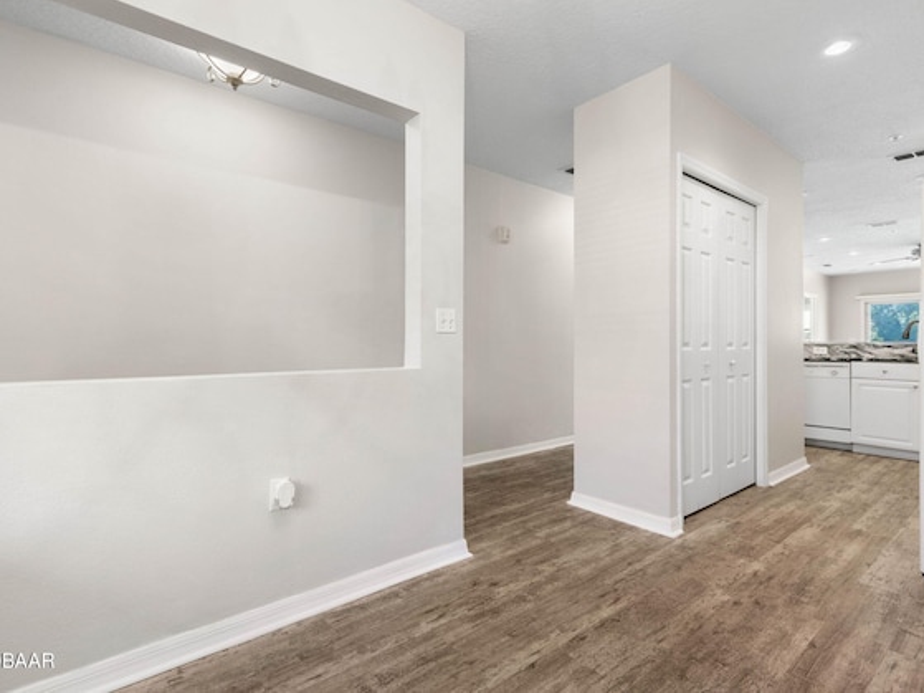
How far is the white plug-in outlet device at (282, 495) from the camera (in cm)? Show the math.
Edges: (283, 477), (282, 509)
Actual size ≈ 12.6 cm
Size in pixels = √((283 - 282)² + (509 - 477)²) = 32 px
Focal length ≈ 460 px
Distance = focal length · actual size / size in pixels = 460 · 12.6 / 32 = 181.1 cm
